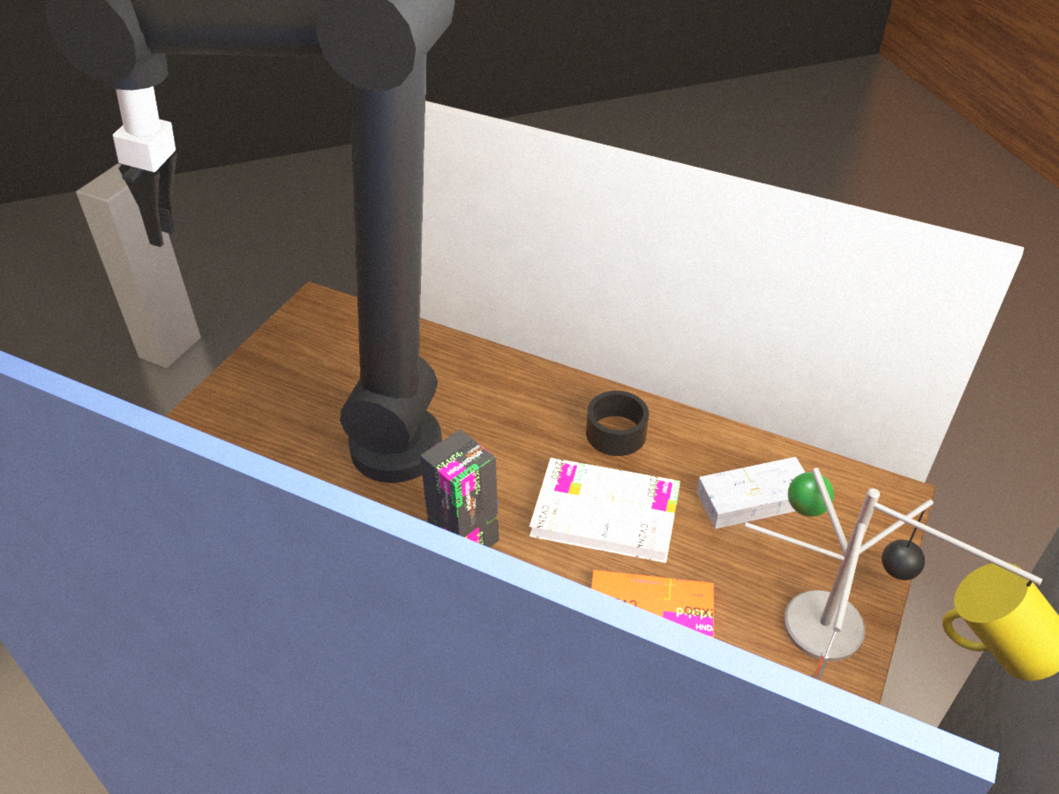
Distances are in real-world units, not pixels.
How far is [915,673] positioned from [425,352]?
1335 millimetres

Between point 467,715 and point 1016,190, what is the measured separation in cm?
341.2

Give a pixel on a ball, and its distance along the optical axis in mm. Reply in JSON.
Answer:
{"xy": [807, 495], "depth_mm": 1211}

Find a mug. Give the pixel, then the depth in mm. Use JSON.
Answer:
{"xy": [1007, 622], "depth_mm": 992}

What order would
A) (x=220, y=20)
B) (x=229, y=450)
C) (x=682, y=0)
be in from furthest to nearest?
1. (x=682, y=0)
2. (x=220, y=20)
3. (x=229, y=450)

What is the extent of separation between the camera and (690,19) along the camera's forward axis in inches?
153.70

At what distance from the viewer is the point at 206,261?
3246mm

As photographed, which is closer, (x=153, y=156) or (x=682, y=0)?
(x=153, y=156)

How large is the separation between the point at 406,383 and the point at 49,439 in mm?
553

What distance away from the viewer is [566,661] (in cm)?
69.7

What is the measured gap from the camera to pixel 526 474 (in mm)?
1453

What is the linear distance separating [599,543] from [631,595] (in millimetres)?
93

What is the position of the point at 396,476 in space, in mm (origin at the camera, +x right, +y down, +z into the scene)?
(-194, 116, 1428)

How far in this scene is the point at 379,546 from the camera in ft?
2.34

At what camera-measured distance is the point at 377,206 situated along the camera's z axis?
1126mm

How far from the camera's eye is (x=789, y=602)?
127.8 centimetres

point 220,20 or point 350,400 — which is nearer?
point 220,20

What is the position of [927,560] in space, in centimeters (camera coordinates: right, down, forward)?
(96.6, 39.7, 237.4)

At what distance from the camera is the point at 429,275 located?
80.75 inches
